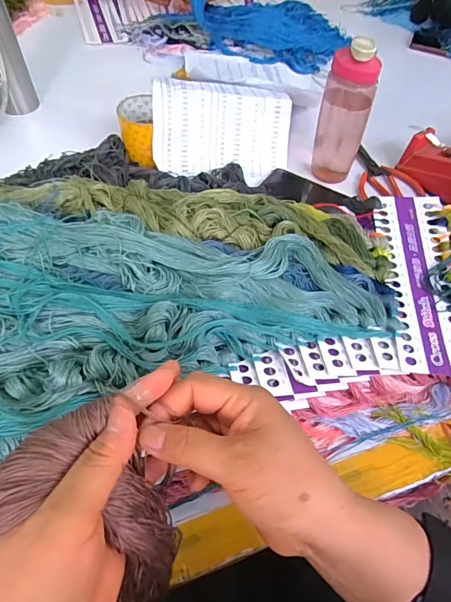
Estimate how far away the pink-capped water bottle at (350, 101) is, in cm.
60.4
